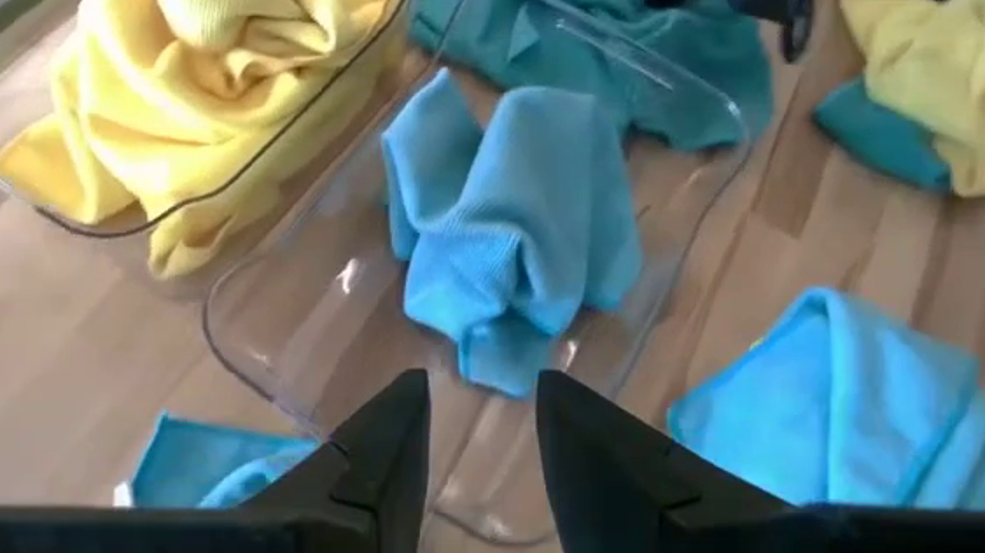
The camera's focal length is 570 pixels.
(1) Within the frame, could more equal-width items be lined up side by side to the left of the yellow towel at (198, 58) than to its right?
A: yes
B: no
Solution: B
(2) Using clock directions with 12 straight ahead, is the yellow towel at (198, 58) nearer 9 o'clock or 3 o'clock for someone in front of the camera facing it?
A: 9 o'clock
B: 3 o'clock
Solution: B
